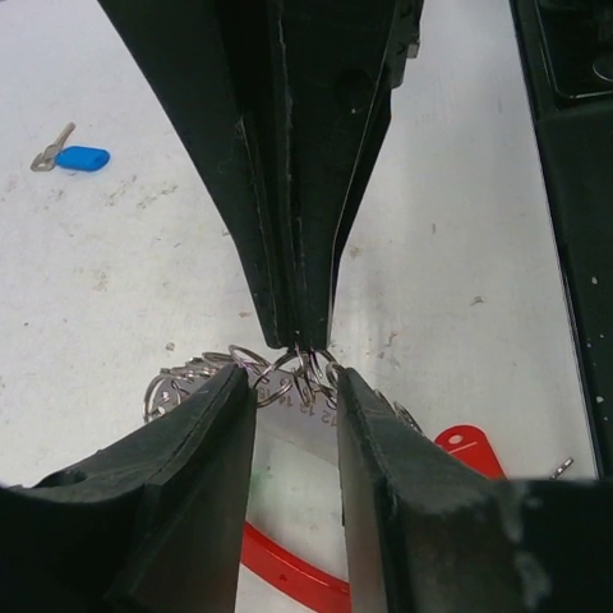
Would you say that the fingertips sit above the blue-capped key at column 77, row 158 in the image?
No.
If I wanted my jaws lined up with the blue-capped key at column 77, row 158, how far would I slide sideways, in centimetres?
That's 17.0 cm left.
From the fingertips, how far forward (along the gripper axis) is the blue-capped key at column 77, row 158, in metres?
0.262 m in the pointing direction.
